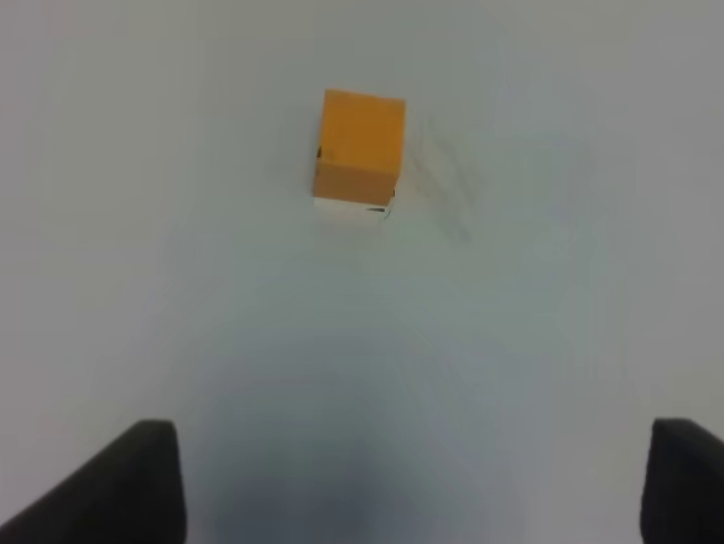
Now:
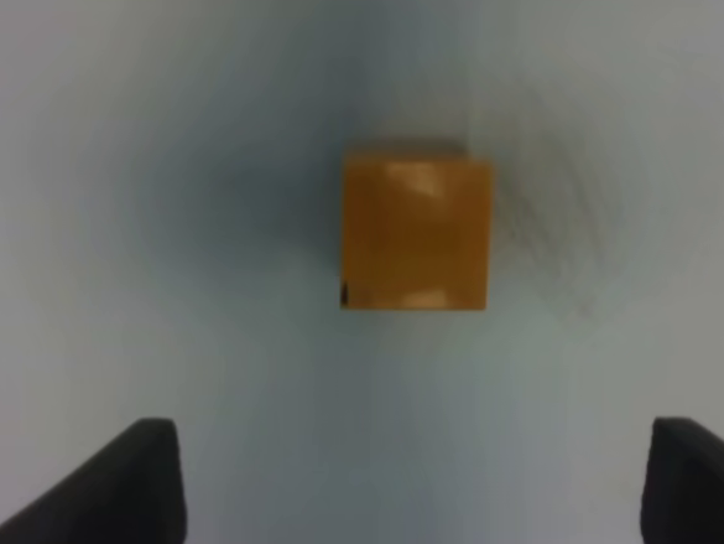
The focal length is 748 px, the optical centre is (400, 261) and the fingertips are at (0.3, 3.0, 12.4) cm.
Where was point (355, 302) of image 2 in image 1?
[326, 156]
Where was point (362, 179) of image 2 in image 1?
[335, 96]
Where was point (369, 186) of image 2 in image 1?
[339, 101]
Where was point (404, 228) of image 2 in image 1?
[356, 124]
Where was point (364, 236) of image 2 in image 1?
[332, 124]
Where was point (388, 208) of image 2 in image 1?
[348, 113]
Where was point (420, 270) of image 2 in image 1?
[364, 144]
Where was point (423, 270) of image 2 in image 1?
[366, 145]
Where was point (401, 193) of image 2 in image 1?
[356, 107]
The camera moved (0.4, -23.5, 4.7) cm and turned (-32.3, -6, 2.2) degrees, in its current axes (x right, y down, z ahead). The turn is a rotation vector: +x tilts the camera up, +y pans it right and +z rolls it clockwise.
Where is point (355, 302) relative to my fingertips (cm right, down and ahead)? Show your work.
In image 1: (326, 156)
Lens distortion: small
With the camera's turn undone = (326, 156) rotated by (32.3, 6, -2.2) degrees = (382, -368)
Disparity in y = -368 - 302 = -670 px
Pixels from centre = -368 - 261 = -629 px
Depth = (focal length × move down - pixels from centre × move ahead) / disparity = (748 × (-23.5) - (-629) × 4.7) / (-670) = (-17578 - (-2956.3)) / (-670) = -14621.7 / (-670) = 21.8 cm
Right of the camera = (x - centre x) × depth / focal length = (355 - 400) × 21.8 / 748 = -1.3 cm
Down from the camera = (y - centre y) × depth / focal length = (302 - 261) × 21.8 / 748 = 1.2 cm
From the fingertips = (right, down, depth) - fingertips = (-1.3, 1.2, 21.8) - (0.3, 3.0, 12.4) = (-1.6, -1.8, 9.4) cm
Would closing now pinch that exact spot? no
